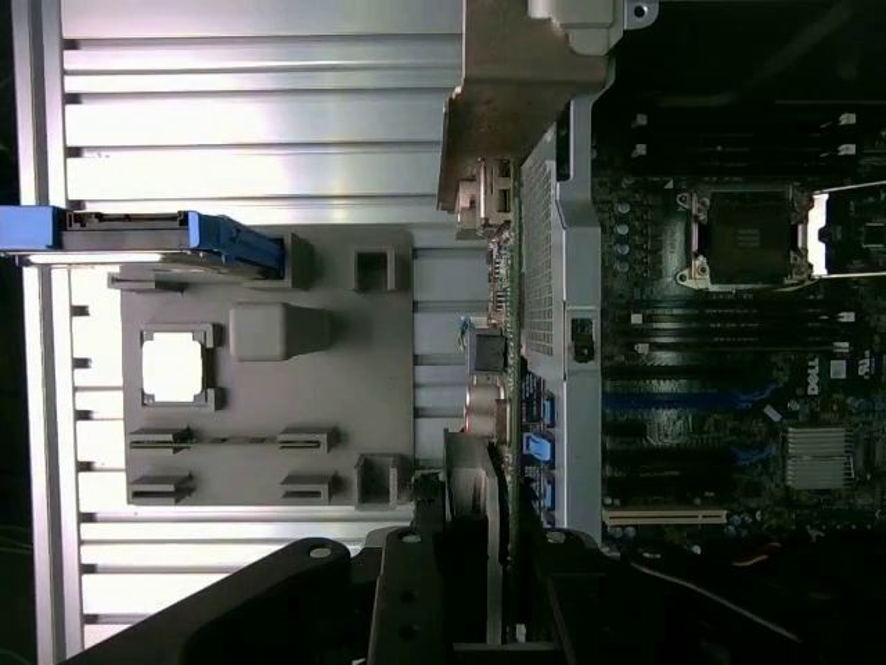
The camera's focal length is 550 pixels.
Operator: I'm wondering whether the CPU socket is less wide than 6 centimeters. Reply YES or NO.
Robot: NO
